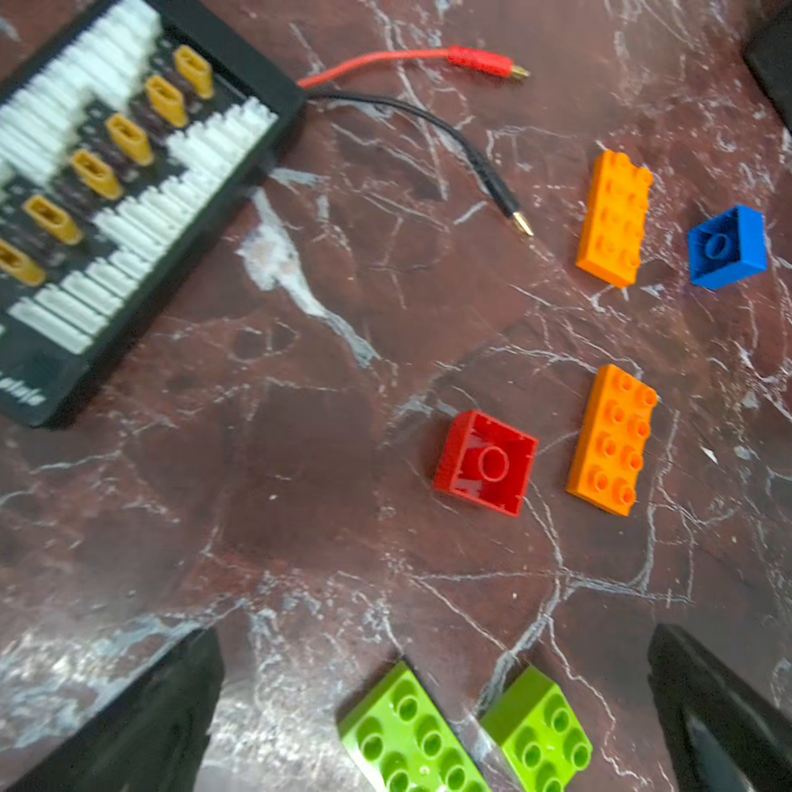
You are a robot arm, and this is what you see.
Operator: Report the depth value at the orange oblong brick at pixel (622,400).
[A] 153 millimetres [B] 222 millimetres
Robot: B
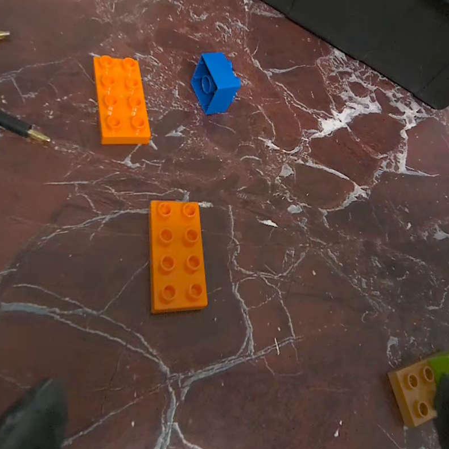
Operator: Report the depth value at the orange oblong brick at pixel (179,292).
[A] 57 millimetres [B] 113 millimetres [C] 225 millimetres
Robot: C
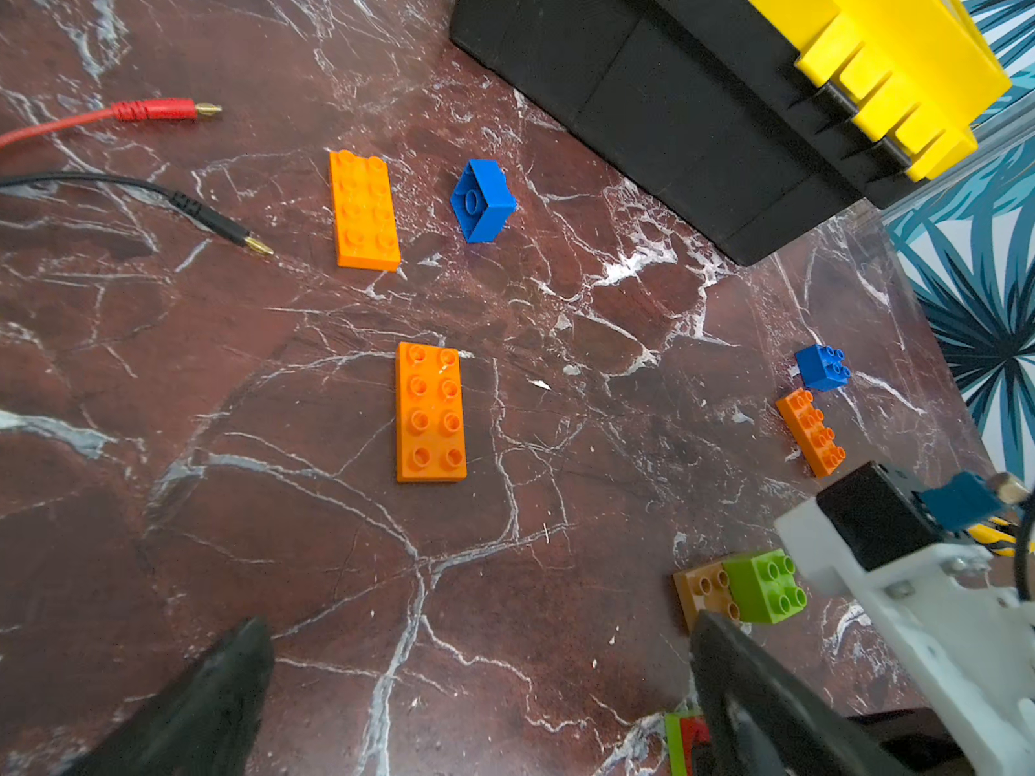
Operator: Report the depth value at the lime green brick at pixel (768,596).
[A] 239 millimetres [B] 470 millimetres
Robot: A
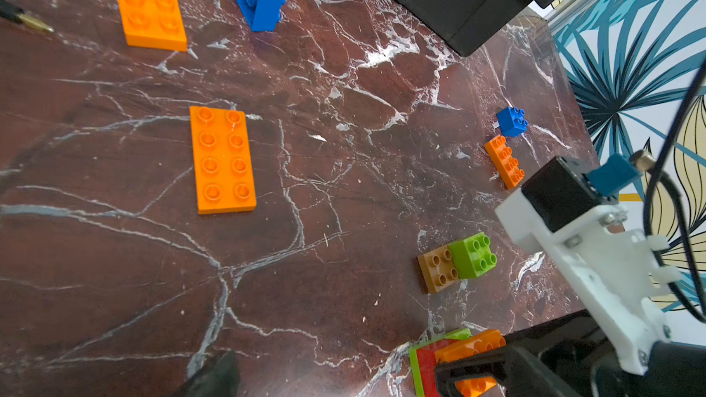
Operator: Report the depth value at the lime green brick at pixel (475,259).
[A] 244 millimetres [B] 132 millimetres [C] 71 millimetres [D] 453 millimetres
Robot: A
